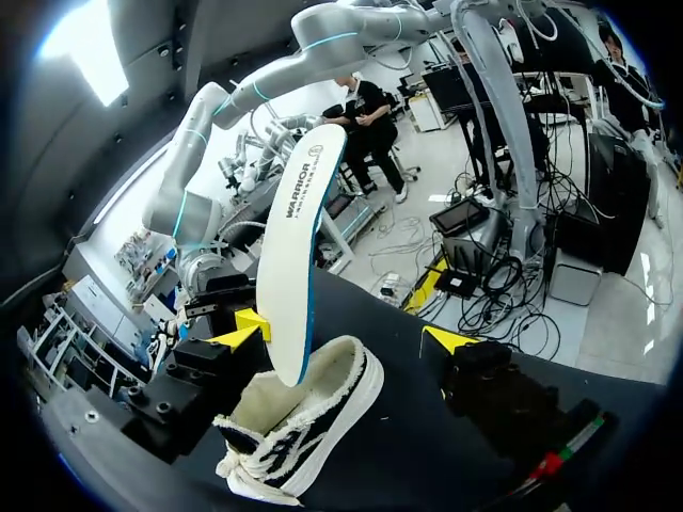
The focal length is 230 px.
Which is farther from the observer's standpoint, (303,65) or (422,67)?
(422,67)

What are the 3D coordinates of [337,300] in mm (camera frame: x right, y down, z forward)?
(-10, 81, 363)

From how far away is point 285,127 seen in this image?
126.1cm

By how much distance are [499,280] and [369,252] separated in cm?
103.3

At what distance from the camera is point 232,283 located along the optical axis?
272 mm

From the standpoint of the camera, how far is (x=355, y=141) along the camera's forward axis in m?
2.314

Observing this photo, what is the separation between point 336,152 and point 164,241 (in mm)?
4737

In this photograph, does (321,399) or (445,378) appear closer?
(445,378)

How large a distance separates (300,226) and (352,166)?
2.535m

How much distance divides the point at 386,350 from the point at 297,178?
0.216 m

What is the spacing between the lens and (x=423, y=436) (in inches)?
5.87

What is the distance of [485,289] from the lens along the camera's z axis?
0.861 m

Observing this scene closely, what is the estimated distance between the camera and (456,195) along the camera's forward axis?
5.451 ft

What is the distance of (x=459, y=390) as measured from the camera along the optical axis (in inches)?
2.40

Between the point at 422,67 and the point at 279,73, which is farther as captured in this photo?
the point at 422,67

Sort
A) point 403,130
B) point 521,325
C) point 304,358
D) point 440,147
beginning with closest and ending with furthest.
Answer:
point 304,358
point 521,325
point 440,147
point 403,130

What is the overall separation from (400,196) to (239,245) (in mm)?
1496

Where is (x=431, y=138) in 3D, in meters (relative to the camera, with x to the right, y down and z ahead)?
(1.395, -1.786, 3.069)

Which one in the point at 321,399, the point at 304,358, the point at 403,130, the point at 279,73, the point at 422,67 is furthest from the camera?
the point at 422,67

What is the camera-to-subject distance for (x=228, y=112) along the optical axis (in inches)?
19.76

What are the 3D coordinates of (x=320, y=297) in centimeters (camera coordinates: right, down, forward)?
(-4.0, 8.2, 39.1)

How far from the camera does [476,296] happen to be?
882mm

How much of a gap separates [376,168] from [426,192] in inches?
53.52
